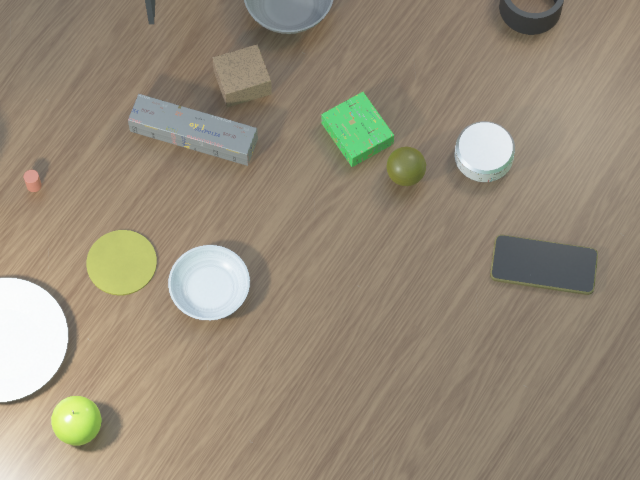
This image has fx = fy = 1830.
the can at (484, 151) z distance from camera = 2.62 m
the bowl at (209, 282) z distance from camera = 2.57 m
the surface at (552, 221) z distance from camera = 2.61 m
the box at (242, 75) z distance from camera = 2.66 m
